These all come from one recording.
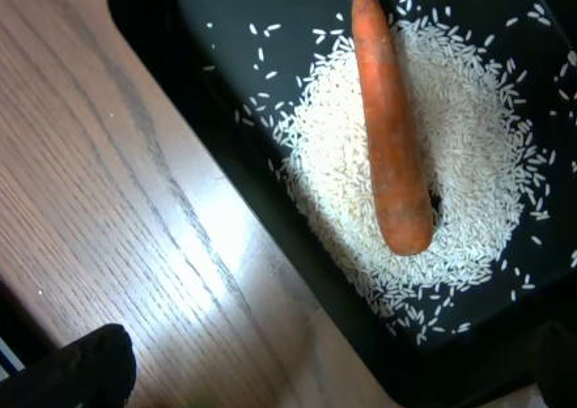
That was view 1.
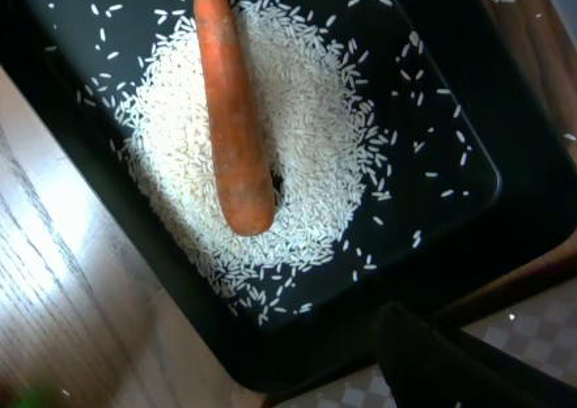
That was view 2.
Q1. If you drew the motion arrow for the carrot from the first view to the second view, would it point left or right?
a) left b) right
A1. a

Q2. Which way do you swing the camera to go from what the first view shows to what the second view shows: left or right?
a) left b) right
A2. b

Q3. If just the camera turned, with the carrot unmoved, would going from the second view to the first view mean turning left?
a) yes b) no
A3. a

